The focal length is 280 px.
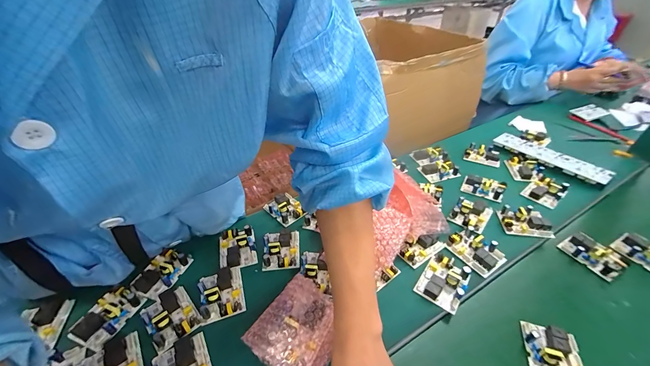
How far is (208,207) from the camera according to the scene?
1.459ft

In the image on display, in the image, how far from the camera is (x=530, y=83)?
99.0cm

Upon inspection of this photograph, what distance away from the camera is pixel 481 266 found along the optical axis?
45.1 cm

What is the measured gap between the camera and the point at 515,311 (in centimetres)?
41.9

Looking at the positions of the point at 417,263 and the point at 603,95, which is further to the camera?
the point at 603,95

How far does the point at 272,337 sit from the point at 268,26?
317 mm

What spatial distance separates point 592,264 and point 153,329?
70.2 centimetres

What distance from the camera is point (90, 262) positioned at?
37.6 centimetres

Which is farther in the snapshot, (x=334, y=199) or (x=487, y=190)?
(x=487, y=190)

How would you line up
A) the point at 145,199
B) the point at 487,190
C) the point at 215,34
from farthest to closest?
the point at 487,190
the point at 145,199
the point at 215,34

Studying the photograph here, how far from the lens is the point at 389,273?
0.435 m

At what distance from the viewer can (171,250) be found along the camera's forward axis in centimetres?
48.3

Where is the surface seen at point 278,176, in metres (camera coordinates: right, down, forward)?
(-0.174, -0.023, 1.023)

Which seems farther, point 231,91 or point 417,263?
point 417,263

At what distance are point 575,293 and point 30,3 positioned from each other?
0.690 m

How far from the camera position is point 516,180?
2.113 feet

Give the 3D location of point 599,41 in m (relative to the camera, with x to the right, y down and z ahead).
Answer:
(0.981, -0.508, 0.987)

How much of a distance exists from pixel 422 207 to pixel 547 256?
0.249 m

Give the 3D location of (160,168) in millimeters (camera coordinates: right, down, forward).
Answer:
(-153, -14, 258)

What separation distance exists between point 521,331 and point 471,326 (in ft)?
0.216

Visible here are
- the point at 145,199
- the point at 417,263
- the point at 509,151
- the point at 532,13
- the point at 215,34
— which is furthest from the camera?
the point at 532,13

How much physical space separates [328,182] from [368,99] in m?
0.101

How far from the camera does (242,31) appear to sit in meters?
0.202
